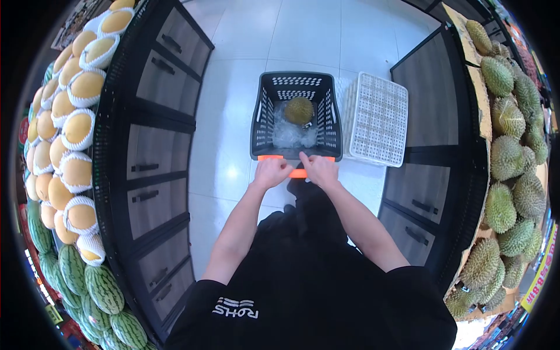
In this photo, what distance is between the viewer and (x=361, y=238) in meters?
0.347

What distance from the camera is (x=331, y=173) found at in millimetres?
472

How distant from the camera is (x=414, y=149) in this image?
3.119 ft

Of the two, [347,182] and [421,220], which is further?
[347,182]

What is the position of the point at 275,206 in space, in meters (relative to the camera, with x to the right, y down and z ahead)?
(-0.090, 0.200, 1.268)

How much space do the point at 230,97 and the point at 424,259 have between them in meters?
1.688

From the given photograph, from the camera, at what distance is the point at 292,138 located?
119.2 cm

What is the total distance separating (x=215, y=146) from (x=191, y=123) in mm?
274

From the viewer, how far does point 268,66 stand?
3.944 ft

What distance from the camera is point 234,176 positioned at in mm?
1340

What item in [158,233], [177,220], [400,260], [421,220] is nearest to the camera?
[400,260]

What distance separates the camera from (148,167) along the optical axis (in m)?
0.831

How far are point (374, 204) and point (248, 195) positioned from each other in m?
1.187

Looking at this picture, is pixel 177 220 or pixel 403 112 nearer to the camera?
pixel 403 112

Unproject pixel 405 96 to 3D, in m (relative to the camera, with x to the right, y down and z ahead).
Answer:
(0.802, -0.560, 0.945)

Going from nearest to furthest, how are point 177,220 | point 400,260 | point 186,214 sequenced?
point 400,260
point 177,220
point 186,214

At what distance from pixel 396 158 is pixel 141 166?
1.569 metres

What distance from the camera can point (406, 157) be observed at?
3.286ft

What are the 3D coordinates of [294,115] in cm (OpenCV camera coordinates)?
(3.6, -37.5, 102.6)

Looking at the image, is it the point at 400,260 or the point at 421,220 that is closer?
the point at 400,260

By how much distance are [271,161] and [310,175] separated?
0.367ft

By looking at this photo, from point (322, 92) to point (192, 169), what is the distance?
1.126 meters

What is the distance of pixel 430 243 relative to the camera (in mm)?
665
